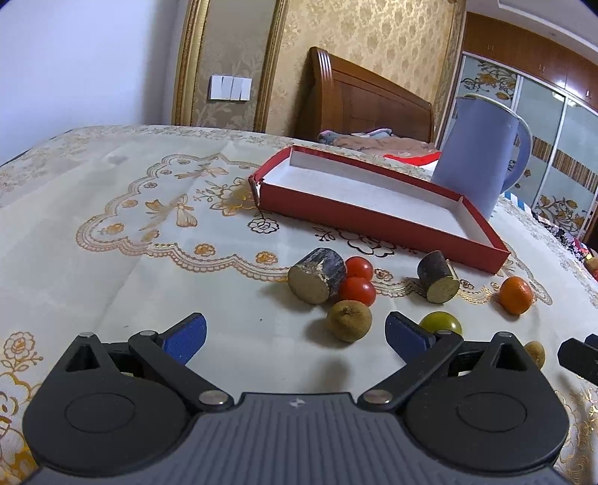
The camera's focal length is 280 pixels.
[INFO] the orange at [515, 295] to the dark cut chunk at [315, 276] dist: 22.5 centimeters.
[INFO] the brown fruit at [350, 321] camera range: 17.0 centimeters.
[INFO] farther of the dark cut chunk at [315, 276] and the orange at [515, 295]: The orange.
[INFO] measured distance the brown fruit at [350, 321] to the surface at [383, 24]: 194.8 centimeters.
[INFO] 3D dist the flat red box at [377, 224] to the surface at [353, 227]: 2.7 centimeters.
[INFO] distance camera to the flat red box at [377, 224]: 28.9 centimeters.
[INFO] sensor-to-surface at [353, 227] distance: 29.8 centimeters.
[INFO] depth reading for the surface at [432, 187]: 44.0 centimeters.
